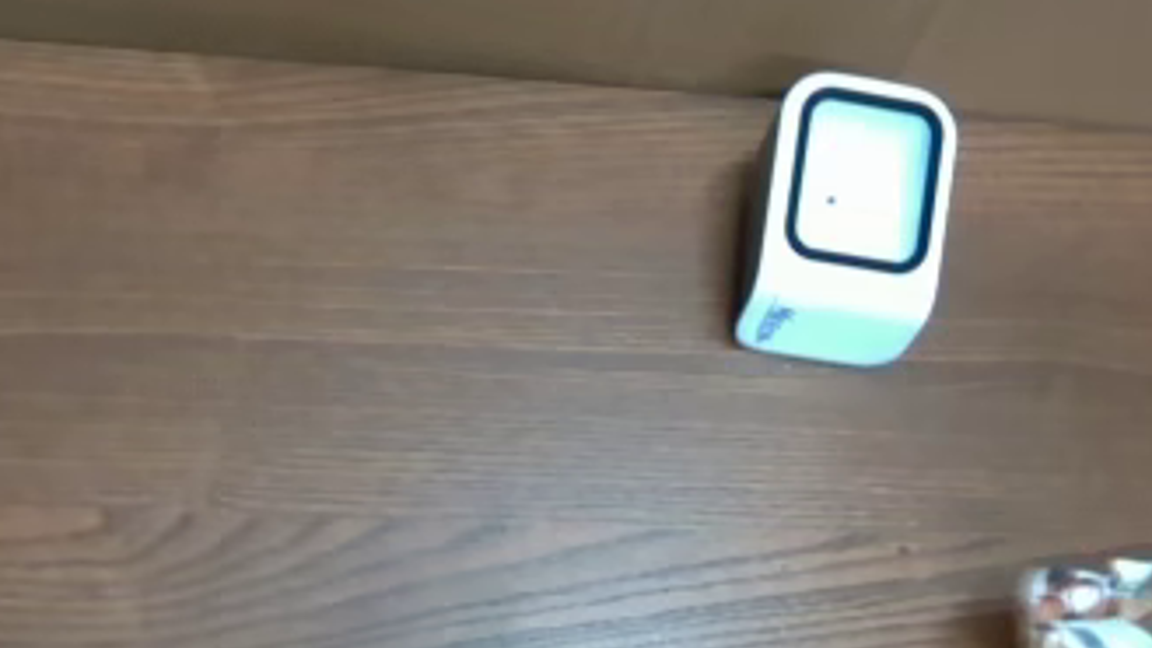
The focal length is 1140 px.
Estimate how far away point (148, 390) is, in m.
0.546
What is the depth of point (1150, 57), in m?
0.627
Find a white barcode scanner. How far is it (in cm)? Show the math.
Pixel: (863, 145)
Endpoints: (826, 358), (868, 77)
Apparent span = √((868 − 826)² + (358 − 77)²) = 284 px
True span ≈ 13.8 cm
Depth = focal length × true span / apparent span = 1140 × 13.8 / 284 = 55.4 cm
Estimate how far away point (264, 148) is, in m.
0.595
